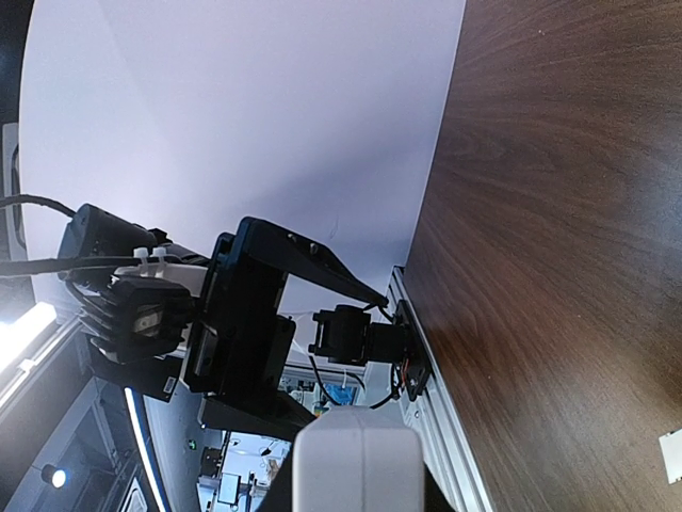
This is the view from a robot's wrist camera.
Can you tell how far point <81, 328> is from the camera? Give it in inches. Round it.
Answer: 28 in.
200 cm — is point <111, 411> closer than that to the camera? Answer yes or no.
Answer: No.
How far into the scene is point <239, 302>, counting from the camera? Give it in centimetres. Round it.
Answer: 20 cm.
